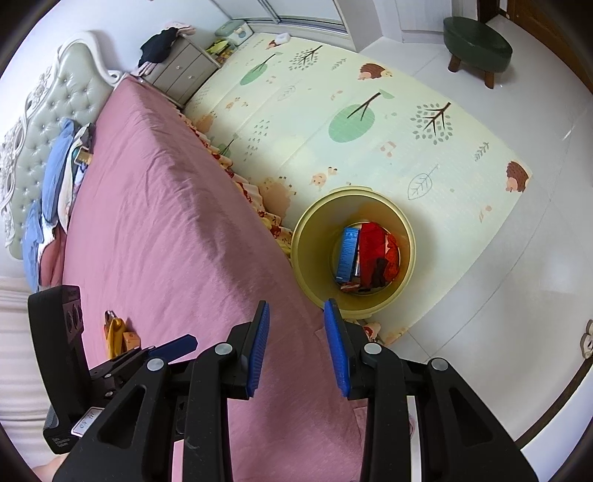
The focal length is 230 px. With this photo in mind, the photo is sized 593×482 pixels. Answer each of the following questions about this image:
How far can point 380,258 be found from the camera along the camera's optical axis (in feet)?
2.173

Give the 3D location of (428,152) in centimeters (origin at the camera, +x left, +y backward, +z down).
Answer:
(-46.2, -64.2, -33.6)

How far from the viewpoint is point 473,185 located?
570 mm

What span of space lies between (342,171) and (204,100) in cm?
108.5

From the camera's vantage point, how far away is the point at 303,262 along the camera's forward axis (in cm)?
54.9

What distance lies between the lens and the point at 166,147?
48.1 cm

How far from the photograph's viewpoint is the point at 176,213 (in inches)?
14.57

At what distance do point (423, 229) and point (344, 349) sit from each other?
0.692 metres

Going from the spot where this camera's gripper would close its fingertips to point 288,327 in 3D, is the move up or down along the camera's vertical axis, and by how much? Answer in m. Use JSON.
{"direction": "down", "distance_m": 0.072}

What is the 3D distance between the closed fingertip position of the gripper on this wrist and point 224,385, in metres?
0.069

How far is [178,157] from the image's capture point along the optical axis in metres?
0.480

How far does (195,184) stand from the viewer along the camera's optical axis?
0.432 meters

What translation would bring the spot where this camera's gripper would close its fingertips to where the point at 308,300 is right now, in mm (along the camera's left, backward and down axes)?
(-25, -314, 64)

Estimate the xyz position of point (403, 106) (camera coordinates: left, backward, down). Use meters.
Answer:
(-0.418, -0.681, -0.551)

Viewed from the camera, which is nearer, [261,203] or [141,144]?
[141,144]

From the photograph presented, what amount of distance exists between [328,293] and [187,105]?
154.5cm

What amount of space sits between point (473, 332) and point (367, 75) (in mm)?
1086

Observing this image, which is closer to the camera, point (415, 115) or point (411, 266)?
point (411, 266)

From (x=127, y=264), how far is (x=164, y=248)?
6.56 inches

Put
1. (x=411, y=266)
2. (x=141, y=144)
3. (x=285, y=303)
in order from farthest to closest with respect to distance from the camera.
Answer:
1. (x=141, y=144)
2. (x=411, y=266)
3. (x=285, y=303)

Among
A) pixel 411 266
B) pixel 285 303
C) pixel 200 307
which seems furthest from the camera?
pixel 411 266

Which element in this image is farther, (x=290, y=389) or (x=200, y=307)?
(x=200, y=307)

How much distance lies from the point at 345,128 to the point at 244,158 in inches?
17.89

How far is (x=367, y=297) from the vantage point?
2.084ft

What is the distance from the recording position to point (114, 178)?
0.535 meters

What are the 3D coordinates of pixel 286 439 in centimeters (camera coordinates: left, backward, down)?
(1.1, -22.2, 24.9)

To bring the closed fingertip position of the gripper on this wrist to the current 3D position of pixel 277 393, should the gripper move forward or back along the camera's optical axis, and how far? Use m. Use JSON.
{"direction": "forward", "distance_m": 0.114}
